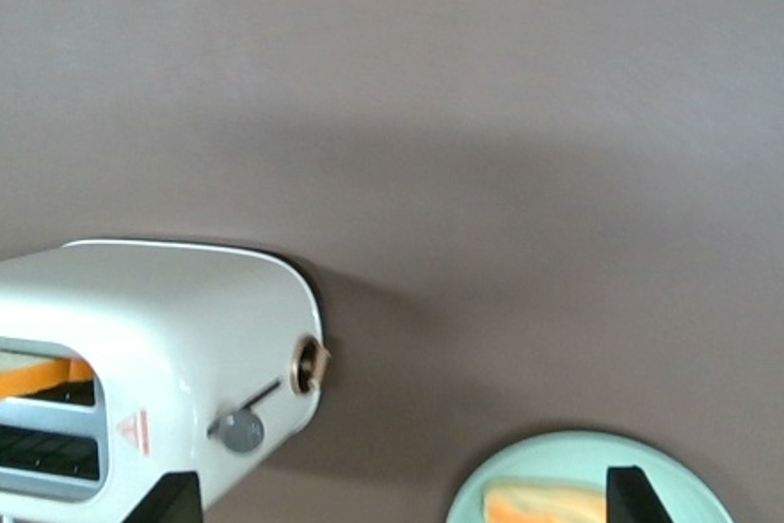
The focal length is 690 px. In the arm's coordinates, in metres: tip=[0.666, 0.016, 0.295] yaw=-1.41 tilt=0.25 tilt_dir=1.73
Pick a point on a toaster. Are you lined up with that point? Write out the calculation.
Toaster: pixel (200, 337)
Going straight down, the gripper lands at: (555, 249)
Gap right in the picture ≈ -0.172 m
Gap up in the picture ≈ -0.029 m
Picture right, in the arm's axes = (cos(yaw), sin(yaw)) = (cos(-1.41), sin(-1.41)) = (0.160, -0.987)
Picture up, in the arm's axes = (-sin(yaw), cos(yaw)) = (0.987, 0.160)
Move = gap right * picture right + gap up * picture up = -0.172 * (0.160, -0.987) + (-0.029) * (0.987, 0.160) = (-0.056, 0.165) m
Goal = tip + move = (0.666, 0.016) + (-0.056, 0.165) = (0.610, 0.181) m
Distance to move = sqrt((-0.056)^2 + 0.165^2) = 0.174 m
Lined up (within 0.02 m)? 0.174 >= 0.02, so no
